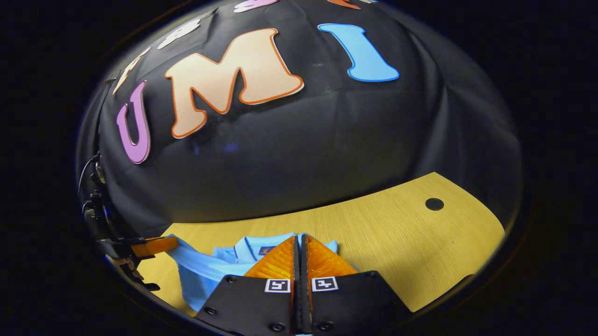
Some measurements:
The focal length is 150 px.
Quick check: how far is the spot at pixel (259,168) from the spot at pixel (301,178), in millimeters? about 107 millimeters
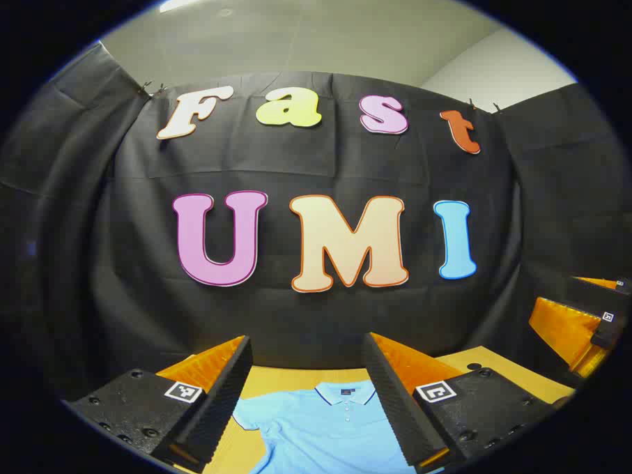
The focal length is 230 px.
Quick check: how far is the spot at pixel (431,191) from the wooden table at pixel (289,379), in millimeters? about 789 millimeters
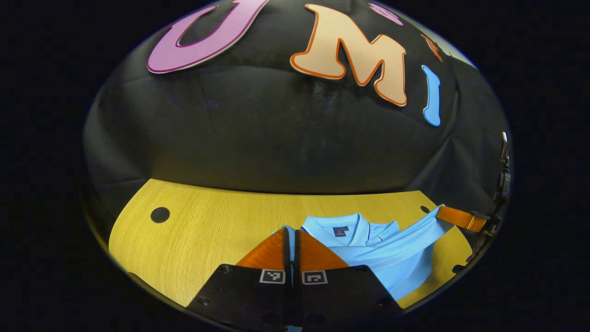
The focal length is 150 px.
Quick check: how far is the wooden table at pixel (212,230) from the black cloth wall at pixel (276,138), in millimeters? about 235 millimeters
